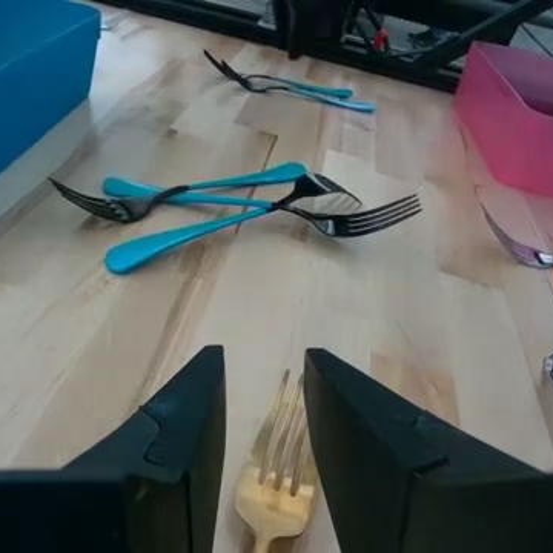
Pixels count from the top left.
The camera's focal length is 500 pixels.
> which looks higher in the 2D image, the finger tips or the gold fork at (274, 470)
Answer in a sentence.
In the 2D image, the finger tips appear higher than the gold fork at (274, 470).
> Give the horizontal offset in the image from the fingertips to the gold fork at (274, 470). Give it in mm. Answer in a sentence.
For the fingers to line up with the gold fork at (274, 470), the hand should shift 10 mm right.
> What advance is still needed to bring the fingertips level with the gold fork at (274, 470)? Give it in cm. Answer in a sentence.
Only counting the approach direction, the gold fork at (274, 470) is forward of the fingertip plane by 6.0 cm.
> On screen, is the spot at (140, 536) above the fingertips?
No.
